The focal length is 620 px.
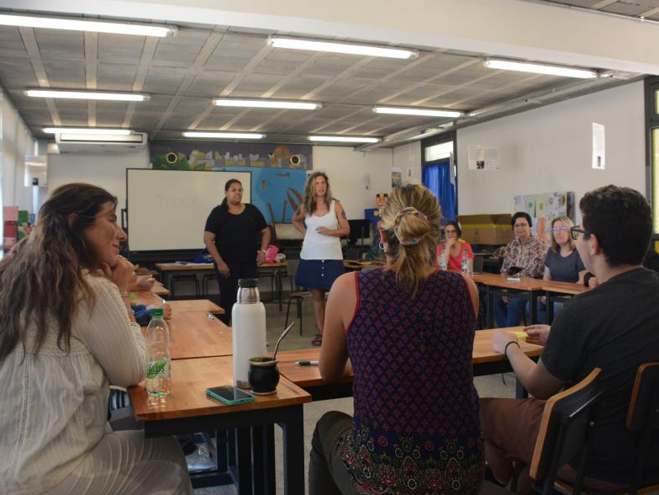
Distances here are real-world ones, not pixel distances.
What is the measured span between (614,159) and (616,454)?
23.3ft

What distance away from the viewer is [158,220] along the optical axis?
9823 millimetres

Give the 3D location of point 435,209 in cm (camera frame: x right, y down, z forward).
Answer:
(30, -11, 173)

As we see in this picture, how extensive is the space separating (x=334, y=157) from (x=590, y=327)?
466 inches

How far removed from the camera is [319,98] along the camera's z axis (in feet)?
29.2

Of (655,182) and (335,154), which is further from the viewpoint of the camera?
(335,154)

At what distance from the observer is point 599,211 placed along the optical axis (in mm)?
1807

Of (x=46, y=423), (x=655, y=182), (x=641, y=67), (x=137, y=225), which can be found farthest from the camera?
(x=137, y=225)

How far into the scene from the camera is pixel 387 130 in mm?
11621

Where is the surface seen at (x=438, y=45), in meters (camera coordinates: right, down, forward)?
(0.89, -1.65, 5.06)

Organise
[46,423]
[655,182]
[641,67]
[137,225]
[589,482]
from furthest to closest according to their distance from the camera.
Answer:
[137,225]
[655,182]
[641,67]
[589,482]
[46,423]

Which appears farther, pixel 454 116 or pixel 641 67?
pixel 454 116

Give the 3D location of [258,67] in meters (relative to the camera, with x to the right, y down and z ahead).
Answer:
(-0.83, -2.09, 7.15)

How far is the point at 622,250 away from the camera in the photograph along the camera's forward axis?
1767 mm

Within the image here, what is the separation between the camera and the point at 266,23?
4.54m

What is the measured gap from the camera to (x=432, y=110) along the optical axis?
980 cm

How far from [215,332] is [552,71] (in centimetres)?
589

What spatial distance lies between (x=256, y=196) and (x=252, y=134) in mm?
1377

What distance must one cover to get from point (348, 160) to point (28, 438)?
12.3 meters

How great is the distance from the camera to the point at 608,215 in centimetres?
179

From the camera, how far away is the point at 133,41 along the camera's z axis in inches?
240

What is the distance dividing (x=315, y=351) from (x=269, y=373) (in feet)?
2.25
